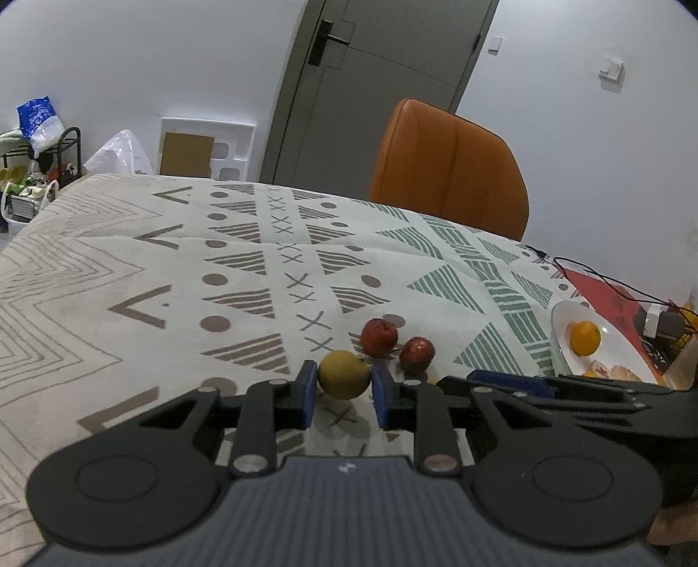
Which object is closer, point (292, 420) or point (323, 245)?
point (292, 420)

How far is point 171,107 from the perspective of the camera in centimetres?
117.6

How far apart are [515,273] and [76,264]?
48.0 cm

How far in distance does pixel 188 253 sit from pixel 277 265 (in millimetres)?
73

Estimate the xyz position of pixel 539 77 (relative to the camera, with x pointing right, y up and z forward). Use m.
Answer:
(0.798, 0.878, 0.939)

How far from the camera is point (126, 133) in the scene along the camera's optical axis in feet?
3.524

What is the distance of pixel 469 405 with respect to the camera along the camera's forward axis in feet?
0.301

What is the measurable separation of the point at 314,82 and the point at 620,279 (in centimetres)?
145.3

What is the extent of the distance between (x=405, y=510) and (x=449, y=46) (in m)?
1.830

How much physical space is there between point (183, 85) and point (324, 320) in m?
1.508

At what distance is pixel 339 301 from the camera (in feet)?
0.783

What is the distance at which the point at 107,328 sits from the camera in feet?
0.510

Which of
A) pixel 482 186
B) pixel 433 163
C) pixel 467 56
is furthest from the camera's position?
pixel 467 56

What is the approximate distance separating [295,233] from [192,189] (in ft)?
0.439

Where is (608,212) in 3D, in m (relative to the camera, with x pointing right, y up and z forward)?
(0.819, 0.247, 0.742)

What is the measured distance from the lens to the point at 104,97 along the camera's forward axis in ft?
3.311

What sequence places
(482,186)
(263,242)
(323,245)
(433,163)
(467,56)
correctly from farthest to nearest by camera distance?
(467,56), (482,186), (433,163), (323,245), (263,242)

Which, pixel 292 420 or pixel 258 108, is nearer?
pixel 292 420

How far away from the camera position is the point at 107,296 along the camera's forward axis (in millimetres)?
173

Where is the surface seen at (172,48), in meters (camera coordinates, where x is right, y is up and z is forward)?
(-0.777, 1.087, 0.988)

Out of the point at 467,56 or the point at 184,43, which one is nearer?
the point at 184,43

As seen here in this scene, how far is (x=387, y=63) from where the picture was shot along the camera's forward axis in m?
1.268

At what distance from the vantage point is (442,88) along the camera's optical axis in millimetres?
1395
